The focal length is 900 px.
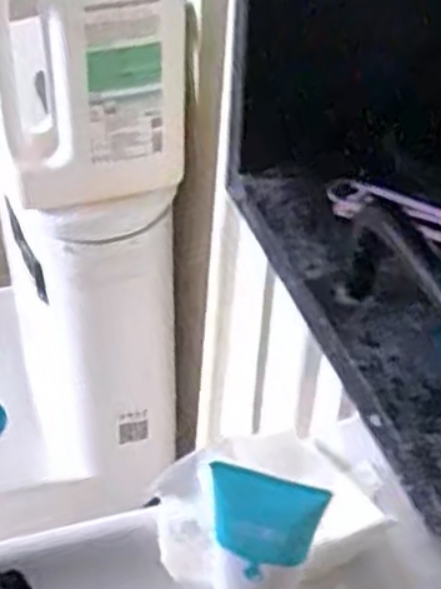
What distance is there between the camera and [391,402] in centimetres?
30.0

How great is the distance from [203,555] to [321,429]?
112 mm

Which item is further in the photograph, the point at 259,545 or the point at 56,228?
the point at 56,228

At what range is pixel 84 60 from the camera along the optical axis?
697 millimetres

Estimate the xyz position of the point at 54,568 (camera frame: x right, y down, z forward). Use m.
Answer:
(-0.103, 0.169, 0.552)

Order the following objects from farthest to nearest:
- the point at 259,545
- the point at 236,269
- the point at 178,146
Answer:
the point at 178,146 > the point at 236,269 > the point at 259,545

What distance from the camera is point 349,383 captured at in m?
0.311

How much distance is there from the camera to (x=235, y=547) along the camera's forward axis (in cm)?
47.5

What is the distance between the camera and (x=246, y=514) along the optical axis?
45.9cm

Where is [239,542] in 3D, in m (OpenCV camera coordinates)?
(0.009, 0.128, 0.472)

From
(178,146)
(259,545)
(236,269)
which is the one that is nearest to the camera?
(259,545)

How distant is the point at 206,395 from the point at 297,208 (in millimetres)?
411

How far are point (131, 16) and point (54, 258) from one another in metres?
0.250

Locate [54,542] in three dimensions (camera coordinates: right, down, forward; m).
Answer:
(-0.104, 0.155, 0.557)

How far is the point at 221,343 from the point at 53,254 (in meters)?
0.198

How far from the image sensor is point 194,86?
75.1cm

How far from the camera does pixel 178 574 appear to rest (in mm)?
545

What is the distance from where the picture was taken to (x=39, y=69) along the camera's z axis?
2.373 feet

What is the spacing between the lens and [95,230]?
805 millimetres

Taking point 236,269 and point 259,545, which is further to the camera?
point 236,269

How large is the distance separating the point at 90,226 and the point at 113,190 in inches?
1.67

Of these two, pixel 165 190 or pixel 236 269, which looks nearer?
pixel 236 269

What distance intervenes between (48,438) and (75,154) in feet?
1.397
